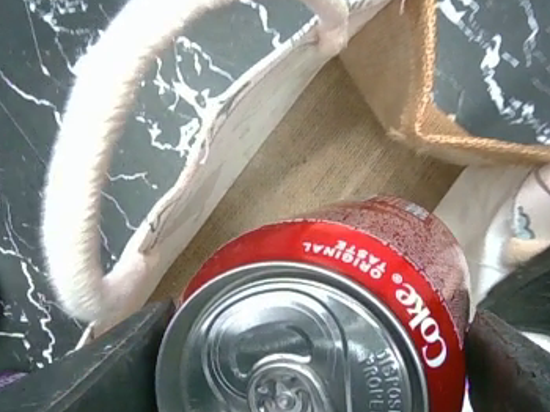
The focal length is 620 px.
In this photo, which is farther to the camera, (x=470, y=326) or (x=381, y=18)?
(x=381, y=18)

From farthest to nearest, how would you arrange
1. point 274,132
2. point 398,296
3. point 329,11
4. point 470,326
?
point 274,132 → point 329,11 → point 470,326 → point 398,296

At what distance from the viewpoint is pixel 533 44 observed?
1.254 ft

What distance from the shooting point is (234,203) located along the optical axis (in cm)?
36.6

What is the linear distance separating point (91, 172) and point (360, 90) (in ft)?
0.879

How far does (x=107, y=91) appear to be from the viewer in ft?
0.379

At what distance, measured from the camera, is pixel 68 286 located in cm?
13.4

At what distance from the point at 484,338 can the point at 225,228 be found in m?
0.250

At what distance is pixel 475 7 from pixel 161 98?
0.203 meters

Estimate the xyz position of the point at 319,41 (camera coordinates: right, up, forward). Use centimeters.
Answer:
(1.7, 6.0, 22.8)

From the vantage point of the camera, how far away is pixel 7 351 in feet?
1.185

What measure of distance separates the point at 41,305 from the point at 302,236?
286 mm

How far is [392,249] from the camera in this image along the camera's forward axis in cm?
11.9

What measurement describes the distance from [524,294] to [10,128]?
0.299 m

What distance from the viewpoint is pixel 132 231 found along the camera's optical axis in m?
0.369

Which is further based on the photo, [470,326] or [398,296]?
[470,326]

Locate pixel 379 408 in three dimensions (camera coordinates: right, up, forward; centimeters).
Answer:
(1.9, -3.8, 11.2)

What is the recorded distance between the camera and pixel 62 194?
119mm

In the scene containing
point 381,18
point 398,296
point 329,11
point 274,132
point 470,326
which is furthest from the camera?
point 274,132

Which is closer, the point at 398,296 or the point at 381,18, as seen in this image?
the point at 398,296

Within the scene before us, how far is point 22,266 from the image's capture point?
0.366 m

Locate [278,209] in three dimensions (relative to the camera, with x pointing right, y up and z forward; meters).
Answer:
(0.003, -0.003, 0.367)

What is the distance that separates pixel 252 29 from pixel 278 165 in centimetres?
8.6
